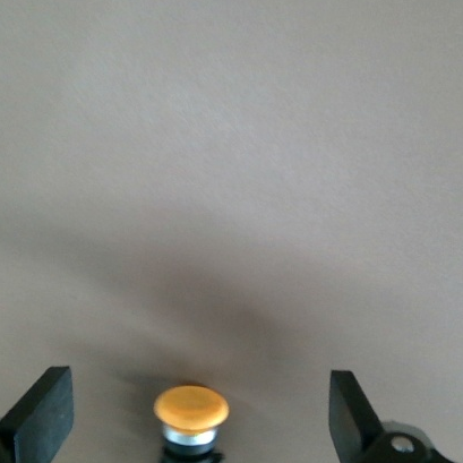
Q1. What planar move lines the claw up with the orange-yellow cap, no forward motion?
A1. 1.1 centimeters left, 5.0 centimeters down.

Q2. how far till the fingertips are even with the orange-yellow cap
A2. Approximately 6.7 centimeters.

